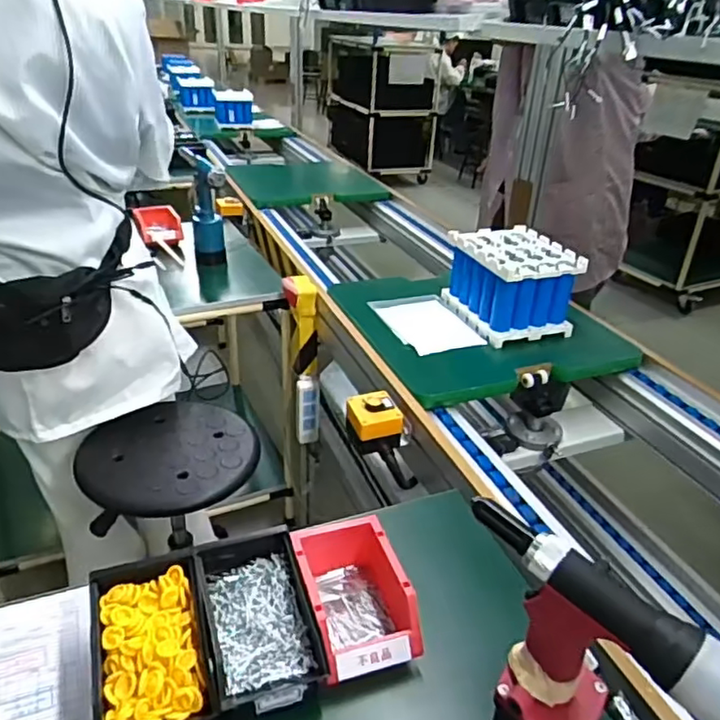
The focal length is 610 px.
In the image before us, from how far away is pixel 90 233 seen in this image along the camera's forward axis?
1009 mm

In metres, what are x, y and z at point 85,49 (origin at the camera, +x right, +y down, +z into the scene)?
(-0.371, -0.420, 0.828)

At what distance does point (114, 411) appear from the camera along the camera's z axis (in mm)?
1128

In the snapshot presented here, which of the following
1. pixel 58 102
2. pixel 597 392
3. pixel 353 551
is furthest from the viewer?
pixel 597 392

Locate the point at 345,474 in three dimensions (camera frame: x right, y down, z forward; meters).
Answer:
(-0.033, 0.263, 1.400)

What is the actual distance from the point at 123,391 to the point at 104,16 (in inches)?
23.83

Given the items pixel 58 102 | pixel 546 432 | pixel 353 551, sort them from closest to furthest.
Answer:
pixel 353 551 < pixel 58 102 < pixel 546 432

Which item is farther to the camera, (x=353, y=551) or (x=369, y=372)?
(x=369, y=372)

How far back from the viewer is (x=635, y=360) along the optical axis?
1.119 meters

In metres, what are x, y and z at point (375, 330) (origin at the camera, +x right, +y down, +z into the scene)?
(0.032, -0.060, 1.235)

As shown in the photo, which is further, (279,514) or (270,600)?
(279,514)

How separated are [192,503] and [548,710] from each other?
2.208 ft

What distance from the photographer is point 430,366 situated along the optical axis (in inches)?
45.14

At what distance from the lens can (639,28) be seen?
2.594 feet

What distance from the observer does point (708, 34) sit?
744 millimetres

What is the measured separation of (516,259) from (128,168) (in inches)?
27.53

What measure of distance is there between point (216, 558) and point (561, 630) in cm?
38.7

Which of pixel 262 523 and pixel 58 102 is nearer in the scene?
pixel 58 102

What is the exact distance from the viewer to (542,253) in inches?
47.10

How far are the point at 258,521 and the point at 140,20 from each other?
1292mm

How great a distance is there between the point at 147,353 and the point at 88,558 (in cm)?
49.0

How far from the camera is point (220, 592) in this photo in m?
0.665

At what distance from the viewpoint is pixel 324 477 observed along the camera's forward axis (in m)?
1.587
